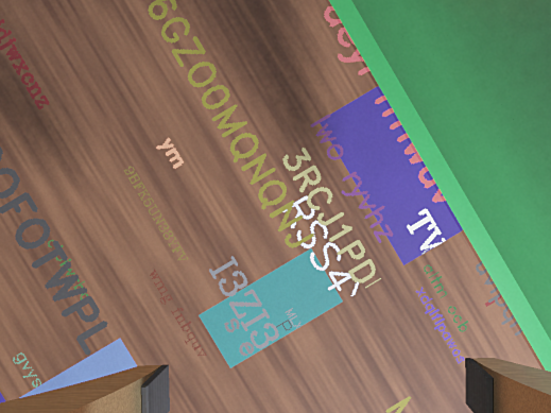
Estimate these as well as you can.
fingertip distance (the surface at 189,297) (cm): 10.3
end effector move to the surface at 337,185 (L/R, U/D, F/B) (cm): 1.0 right / 7.4 up / 7.9 forward
forward reach from the gripper tips to the surface at 40,130 (cm): 8.0
sideways offset of the surface at 40,130 from fingertips (cm): 13.9 left
